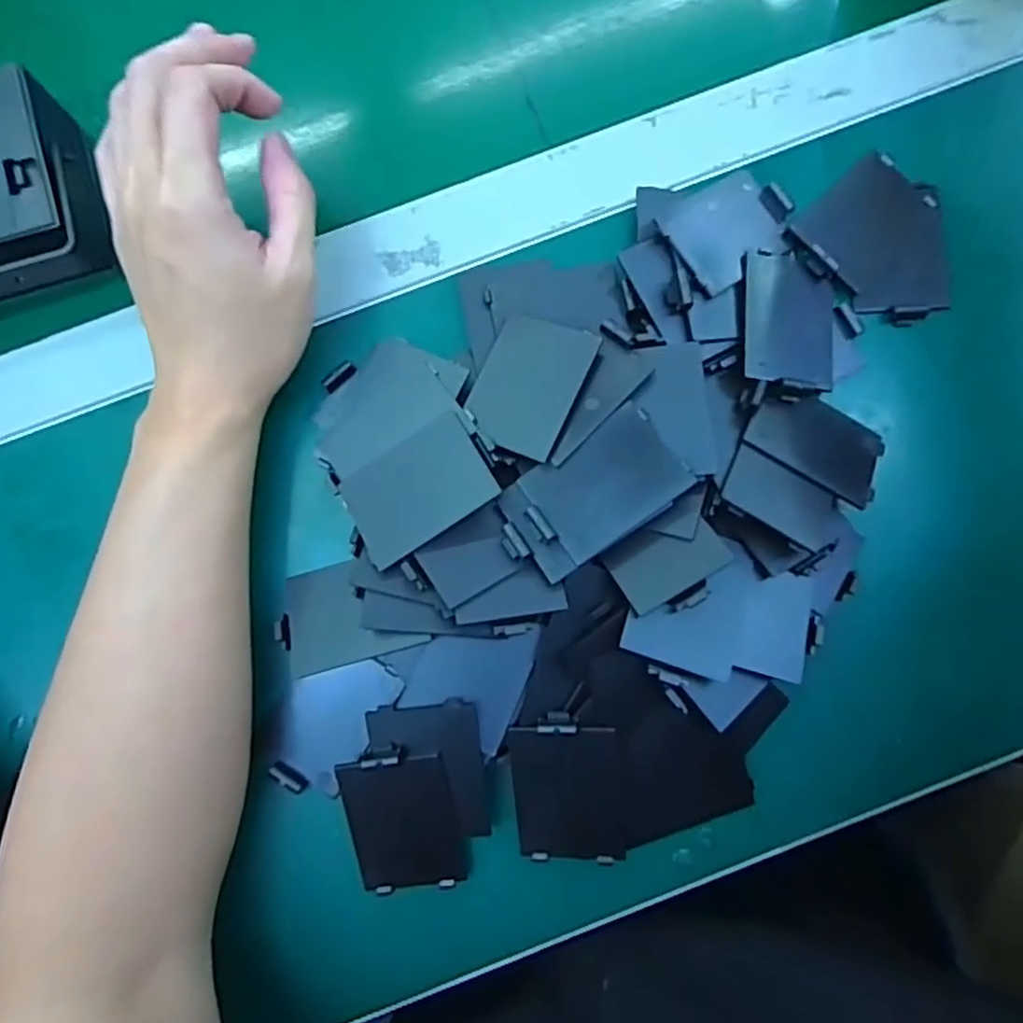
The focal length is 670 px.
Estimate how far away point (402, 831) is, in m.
0.277
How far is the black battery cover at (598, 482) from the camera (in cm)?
28.1
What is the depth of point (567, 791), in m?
0.277
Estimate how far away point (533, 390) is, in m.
0.289
